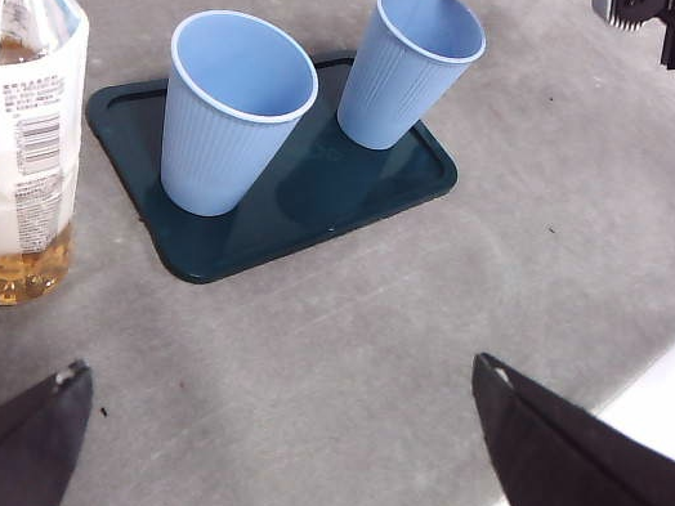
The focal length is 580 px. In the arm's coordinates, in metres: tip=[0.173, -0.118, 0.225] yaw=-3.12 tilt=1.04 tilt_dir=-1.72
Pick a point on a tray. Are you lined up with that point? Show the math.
Tray: at (313, 188)
Spot straight below the gripper: below the image
Offset right in the image ≈ 0.078 m
Offset up in the image ≈ 0.239 m
Image right, in the arm's axes = (cos(yaw), sin(yaw)) = (cos(-3.12), sin(-3.12)) = (-1.000, -0.022)
Image up, in the arm's axes = (-sin(yaw), cos(yaw)) = (0.022, -1.000)
Move = offset right × image right + offset up × image up = 0.078 × (-1.000, -0.022) + 0.239 × (0.022, -1.000) = (-0.073, -0.241) m
Goal = tip + move = (0.173, -0.118) + (-0.073, -0.241) = (0.100, -0.359) m
Length of the move = √((-0.073)² + (-0.241)²) = 0.252 m
Lined up (within 0.02 m)? 0.252 ≥ 0.02, so no
